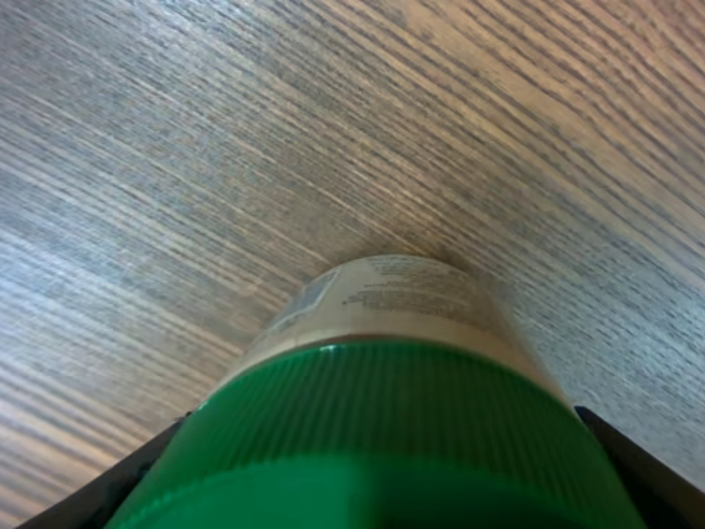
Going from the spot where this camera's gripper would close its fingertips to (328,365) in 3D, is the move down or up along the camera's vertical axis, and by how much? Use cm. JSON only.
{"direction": "up", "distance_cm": 1.9}

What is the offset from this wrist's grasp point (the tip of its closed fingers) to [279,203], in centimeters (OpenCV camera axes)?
(-2.5, -4.9, 2.3)

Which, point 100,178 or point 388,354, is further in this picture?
point 100,178

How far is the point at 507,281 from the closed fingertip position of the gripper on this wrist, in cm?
5.1

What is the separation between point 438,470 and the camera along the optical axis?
0.166 ft

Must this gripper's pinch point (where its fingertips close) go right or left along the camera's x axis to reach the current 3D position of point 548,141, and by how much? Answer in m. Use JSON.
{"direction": "right", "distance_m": 0.038}

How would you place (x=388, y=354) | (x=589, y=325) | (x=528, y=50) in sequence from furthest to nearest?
(x=589, y=325) > (x=528, y=50) > (x=388, y=354)

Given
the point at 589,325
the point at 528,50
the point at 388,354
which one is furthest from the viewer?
the point at 589,325

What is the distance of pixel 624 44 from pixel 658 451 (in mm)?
115

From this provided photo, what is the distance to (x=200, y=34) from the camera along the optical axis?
10.7cm

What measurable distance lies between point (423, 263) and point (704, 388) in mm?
91

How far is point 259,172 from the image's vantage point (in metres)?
0.116

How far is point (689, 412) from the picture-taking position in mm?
129

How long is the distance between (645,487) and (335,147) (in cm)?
8.9

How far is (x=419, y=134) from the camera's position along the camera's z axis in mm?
110

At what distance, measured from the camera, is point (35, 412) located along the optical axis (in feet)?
0.468

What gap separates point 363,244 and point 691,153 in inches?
3.24

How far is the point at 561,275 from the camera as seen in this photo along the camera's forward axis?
0.389 ft

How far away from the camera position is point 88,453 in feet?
0.481

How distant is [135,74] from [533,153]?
3.65 inches

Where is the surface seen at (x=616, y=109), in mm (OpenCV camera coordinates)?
(61, -36, 105)

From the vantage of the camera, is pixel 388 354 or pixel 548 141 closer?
pixel 388 354

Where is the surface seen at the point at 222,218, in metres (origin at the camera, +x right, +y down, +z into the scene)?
(-0.032, -0.011, 0.120)

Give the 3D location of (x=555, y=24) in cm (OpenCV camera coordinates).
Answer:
(4.5, -5.3, 10.0)

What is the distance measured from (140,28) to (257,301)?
6.8 centimetres

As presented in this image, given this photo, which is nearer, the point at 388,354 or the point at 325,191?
the point at 388,354

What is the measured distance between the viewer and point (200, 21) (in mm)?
106
